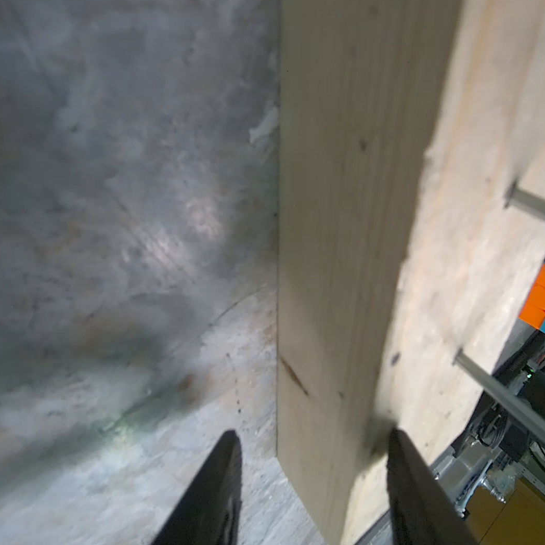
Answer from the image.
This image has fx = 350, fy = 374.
[INFO] left/right shift for the plank near (528, 37): 0.032 meters to the right
[INFO] the plank near (528, 37) vertical displacement from TCP boresight, wrist camera: 0.090 meters up
